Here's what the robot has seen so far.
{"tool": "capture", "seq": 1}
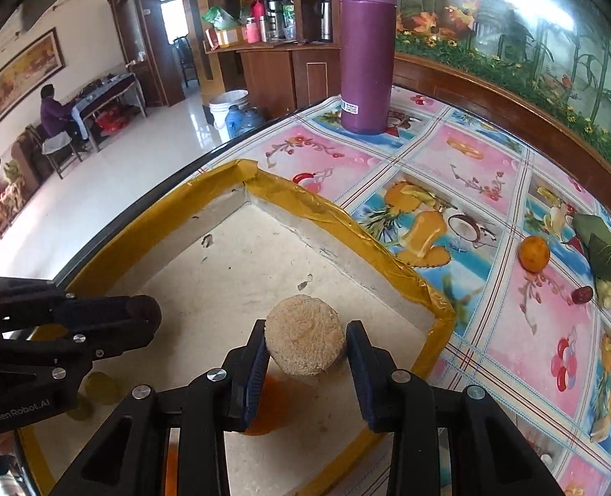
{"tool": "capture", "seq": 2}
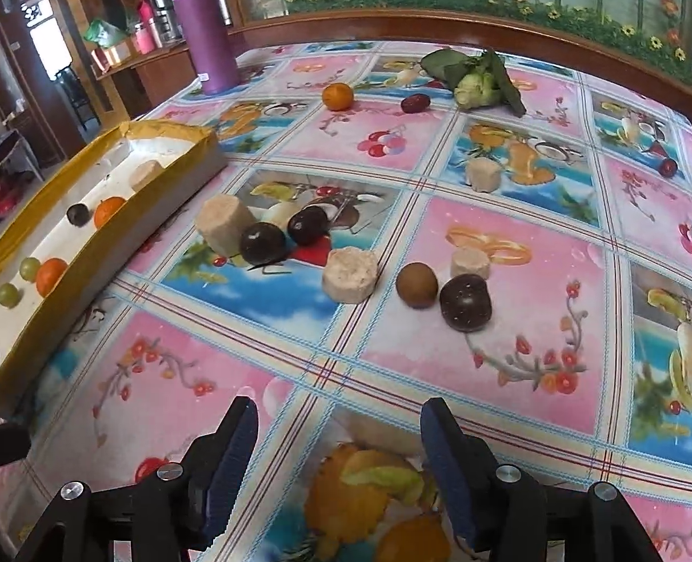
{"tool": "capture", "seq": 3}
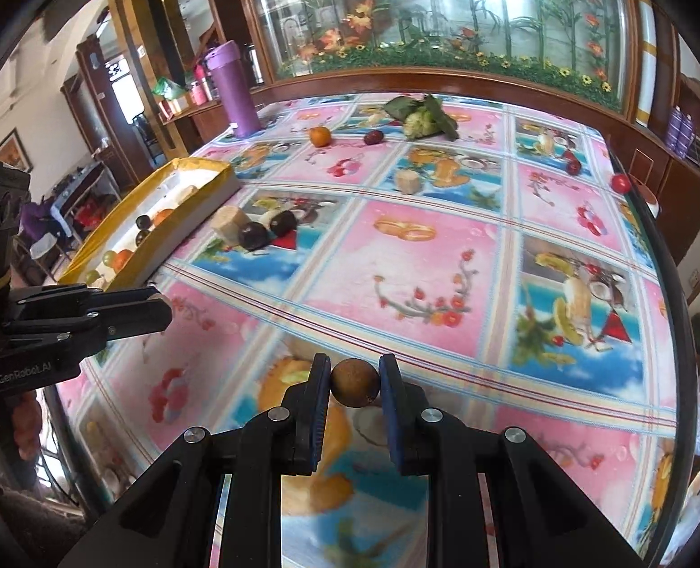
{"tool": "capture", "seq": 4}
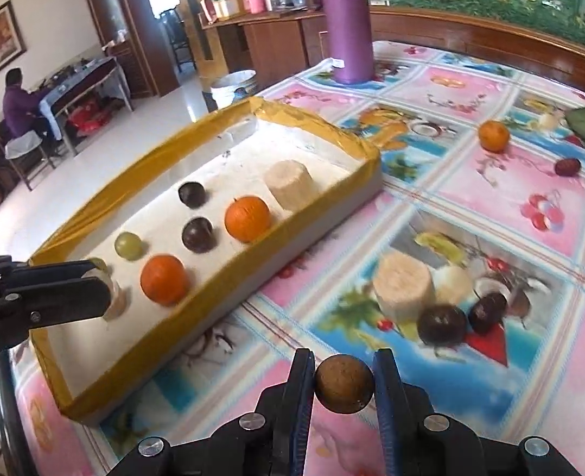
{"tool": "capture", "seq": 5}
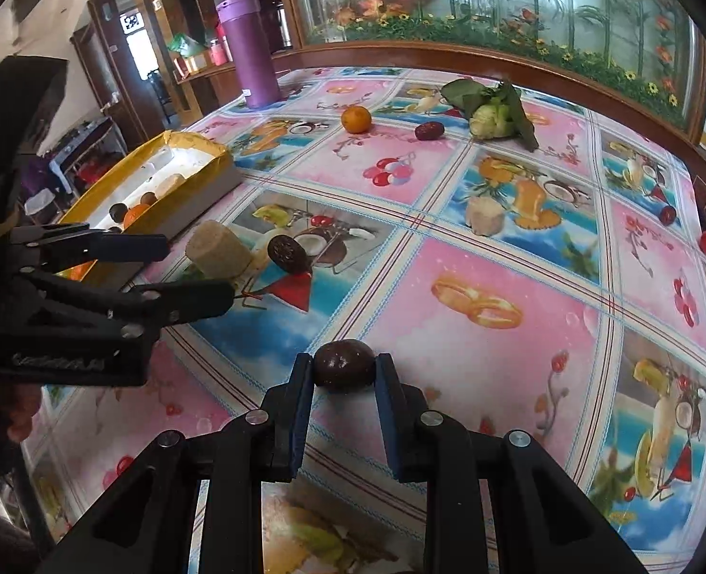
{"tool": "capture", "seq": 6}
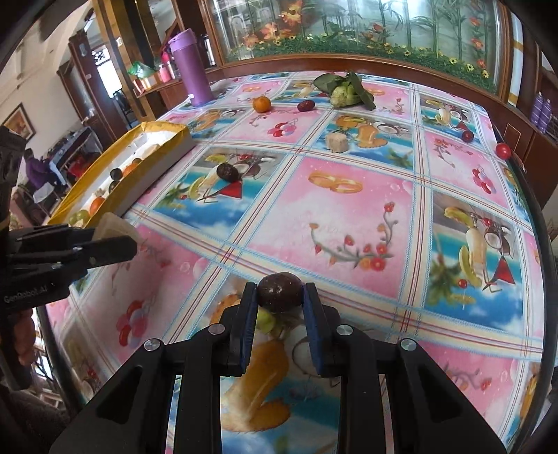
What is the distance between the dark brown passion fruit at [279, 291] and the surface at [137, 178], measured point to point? Around 9.6 inches
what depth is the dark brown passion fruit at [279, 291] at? Around 4.4 inches
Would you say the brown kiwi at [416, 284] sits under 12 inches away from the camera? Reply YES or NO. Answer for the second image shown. YES
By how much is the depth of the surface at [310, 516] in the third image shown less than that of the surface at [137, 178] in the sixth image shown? 5.0 inches
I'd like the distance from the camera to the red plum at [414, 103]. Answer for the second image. Around 12.1 inches
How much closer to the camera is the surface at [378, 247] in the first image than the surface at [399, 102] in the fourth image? 9.3 inches
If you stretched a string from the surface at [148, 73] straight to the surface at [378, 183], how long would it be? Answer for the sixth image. Around 84.4 inches
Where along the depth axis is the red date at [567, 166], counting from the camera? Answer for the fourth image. Around 8.9 inches
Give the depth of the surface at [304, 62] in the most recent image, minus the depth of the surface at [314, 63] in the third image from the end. -18.5 inches
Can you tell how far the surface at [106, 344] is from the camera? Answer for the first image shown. Around 3.7 inches
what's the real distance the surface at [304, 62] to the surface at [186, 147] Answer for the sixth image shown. Around 43.2 inches
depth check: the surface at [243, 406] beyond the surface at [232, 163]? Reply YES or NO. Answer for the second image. NO
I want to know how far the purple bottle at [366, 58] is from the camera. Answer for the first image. Around 8.7 inches
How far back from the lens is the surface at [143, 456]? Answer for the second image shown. Around 5.4 inches
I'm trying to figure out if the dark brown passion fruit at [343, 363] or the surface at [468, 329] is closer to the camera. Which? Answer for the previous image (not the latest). The dark brown passion fruit at [343, 363]
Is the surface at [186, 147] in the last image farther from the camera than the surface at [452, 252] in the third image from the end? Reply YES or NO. YES
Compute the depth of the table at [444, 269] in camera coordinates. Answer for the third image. Around 7.6 inches
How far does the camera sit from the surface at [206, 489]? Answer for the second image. Around 2.6 inches
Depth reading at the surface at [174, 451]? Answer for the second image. Around 5.5 inches
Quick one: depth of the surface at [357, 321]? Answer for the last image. Around 4.8 inches
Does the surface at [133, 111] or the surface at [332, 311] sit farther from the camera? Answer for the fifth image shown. The surface at [133, 111]
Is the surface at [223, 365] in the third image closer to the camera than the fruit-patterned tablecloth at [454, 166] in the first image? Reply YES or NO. YES
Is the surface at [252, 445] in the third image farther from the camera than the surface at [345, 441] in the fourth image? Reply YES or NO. NO
